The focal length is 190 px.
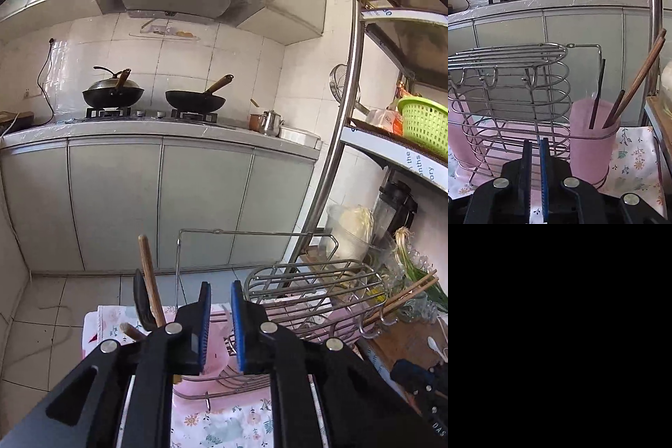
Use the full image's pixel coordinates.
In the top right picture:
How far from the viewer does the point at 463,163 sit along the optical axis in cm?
30.2

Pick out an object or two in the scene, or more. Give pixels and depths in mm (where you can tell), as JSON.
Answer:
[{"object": "metal shelf", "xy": [651, 13], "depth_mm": 423}, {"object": "wire utensil rack", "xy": [509, 104]}]

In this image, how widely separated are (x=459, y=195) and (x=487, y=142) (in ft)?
0.40

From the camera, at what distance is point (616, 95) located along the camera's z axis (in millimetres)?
1075

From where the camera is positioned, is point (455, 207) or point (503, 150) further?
point (503, 150)

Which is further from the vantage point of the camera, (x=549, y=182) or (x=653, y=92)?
(x=653, y=92)

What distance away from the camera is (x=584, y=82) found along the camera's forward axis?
1054mm

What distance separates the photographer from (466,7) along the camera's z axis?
4.465 ft

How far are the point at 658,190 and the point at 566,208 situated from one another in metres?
0.28

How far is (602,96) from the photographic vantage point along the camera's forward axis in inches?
42.77

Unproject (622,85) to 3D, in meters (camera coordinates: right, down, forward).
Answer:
(0.352, -0.141, 1.037)

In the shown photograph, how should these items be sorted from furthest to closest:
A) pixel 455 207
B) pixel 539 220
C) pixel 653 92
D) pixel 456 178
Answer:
pixel 653 92 → pixel 456 178 → pixel 539 220 → pixel 455 207

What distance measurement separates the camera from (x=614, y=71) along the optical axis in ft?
3.28

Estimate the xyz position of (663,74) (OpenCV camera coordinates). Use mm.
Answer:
(244, -80, 400)

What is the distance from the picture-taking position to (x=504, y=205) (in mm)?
73

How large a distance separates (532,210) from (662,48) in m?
0.47

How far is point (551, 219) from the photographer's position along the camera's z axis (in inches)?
2.81

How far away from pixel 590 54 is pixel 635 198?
95.5 centimetres
